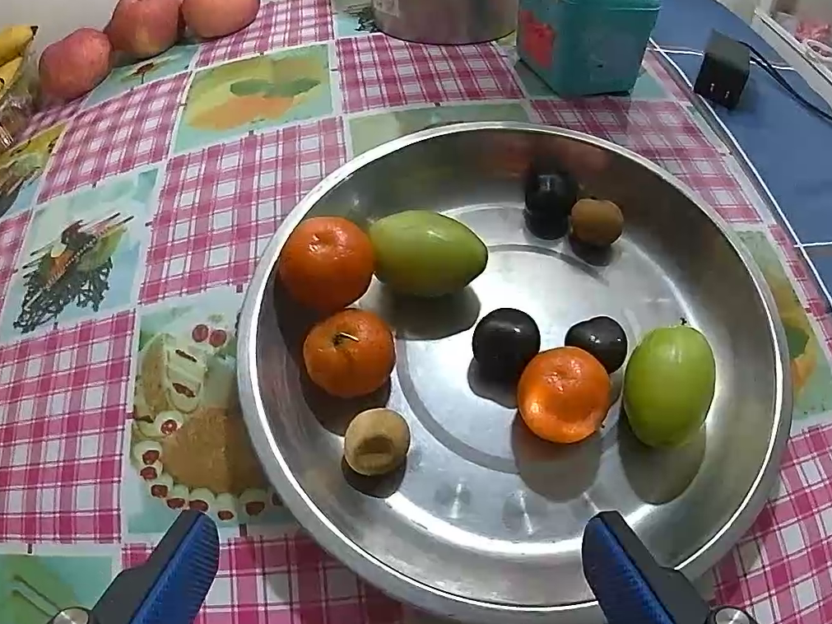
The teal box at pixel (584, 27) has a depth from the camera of 0.234 meters.
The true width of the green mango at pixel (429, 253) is 0.045 meters.
